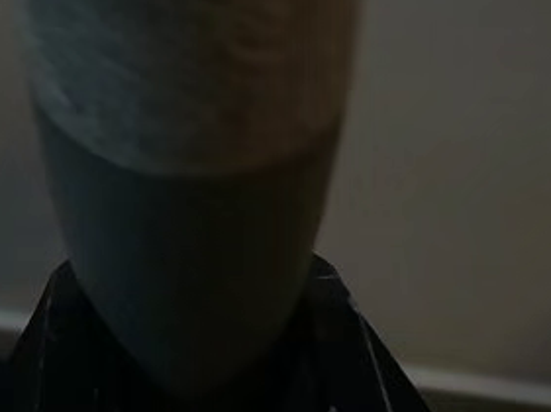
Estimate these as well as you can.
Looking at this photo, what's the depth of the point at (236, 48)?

0.071 m

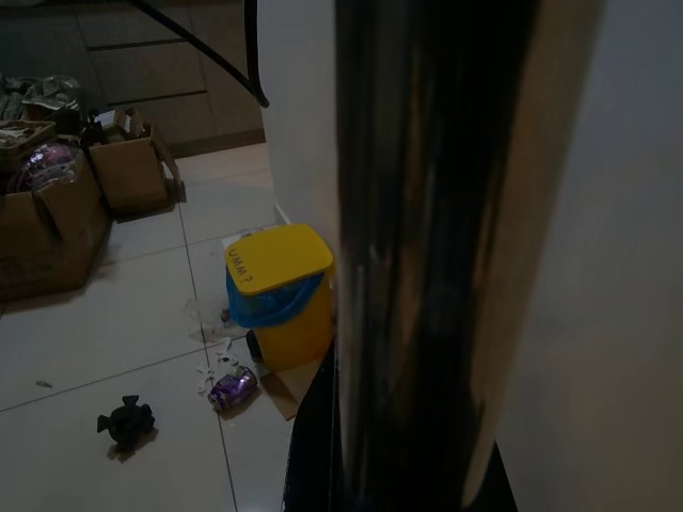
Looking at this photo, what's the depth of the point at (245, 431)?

0.925 m

